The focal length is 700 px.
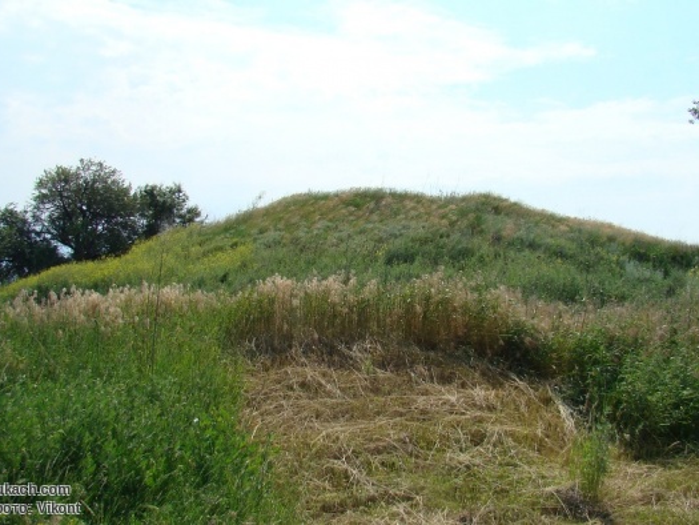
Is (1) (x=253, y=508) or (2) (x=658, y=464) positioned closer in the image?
(1) (x=253, y=508)

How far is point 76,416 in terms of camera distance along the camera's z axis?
4543mm

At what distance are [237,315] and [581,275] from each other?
8.83m

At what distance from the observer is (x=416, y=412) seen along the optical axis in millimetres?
7005

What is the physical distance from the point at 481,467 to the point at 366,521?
1.42 meters

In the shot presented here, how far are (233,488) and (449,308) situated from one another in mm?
4594

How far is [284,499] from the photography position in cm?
505

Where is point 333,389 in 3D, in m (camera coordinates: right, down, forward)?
(-0.17, 1.34, 7.39)

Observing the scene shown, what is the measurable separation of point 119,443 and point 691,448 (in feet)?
18.1

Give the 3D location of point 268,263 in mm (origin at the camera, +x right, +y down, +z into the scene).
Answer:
(-1985, 16, 17213)

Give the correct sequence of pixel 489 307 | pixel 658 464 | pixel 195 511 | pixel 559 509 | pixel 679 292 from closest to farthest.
1. pixel 195 511
2. pixel 559 509
3. pixel 658 464
4. pixel 489 307
5. pixel 679 292

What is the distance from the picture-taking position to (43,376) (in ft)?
19.2

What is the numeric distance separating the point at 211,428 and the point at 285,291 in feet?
12.1

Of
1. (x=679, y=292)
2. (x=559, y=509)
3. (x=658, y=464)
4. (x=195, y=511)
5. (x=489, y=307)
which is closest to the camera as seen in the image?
(x=195, y=511)

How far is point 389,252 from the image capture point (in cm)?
1762

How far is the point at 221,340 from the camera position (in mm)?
8040

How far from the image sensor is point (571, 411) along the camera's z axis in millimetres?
7488

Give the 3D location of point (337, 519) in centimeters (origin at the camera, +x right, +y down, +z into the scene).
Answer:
(-9, 187, 512)

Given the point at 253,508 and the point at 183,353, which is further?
the point at 183,353

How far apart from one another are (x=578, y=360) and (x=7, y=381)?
5.93 meters

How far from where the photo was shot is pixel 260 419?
261 inches

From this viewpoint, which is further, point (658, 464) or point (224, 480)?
point (658, 464)

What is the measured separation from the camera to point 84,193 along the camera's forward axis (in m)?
33.1
